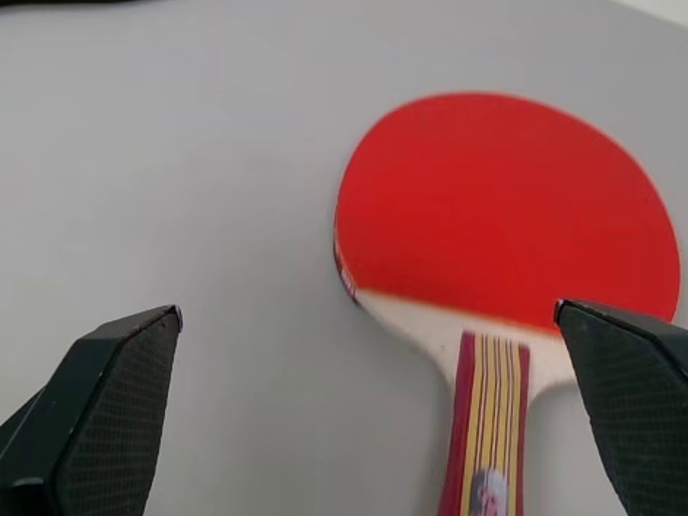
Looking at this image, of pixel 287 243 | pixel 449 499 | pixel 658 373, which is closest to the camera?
pixel 658 373

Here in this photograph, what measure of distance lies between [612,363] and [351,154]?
221 millimetres

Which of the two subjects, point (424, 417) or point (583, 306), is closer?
point (583, 306)

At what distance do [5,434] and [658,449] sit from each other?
82 millimetres

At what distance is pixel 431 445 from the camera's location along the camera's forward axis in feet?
0.689

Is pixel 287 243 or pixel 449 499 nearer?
pixel 449 499

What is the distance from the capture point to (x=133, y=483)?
7.6cm

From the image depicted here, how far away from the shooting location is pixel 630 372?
0.085m

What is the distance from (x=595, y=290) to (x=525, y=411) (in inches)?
2.77

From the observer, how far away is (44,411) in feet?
0.212

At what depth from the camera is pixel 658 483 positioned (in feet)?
0.251

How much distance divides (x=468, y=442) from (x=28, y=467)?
0.162 metres

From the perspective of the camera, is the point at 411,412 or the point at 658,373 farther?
the point at 411,412

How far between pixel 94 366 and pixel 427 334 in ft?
0.578

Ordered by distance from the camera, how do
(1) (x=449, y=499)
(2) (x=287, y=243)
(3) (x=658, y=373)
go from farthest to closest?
(2) (x=287, y=243) → (1) (x=449, y=499) → (3) (x=658, y=373)

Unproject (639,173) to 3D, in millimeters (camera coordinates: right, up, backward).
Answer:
(147, 42, -294)

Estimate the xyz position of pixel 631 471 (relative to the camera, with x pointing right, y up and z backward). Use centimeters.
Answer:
(4.1, -3.1, -8.3)

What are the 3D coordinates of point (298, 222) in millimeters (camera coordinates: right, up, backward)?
(-21, 16, -267)

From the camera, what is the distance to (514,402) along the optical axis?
0.207 metres

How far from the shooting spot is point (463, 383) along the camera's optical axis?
21.1cm

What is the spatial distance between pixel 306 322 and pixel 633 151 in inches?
8.37

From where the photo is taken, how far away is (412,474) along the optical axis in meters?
0.202

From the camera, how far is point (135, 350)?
80 mm
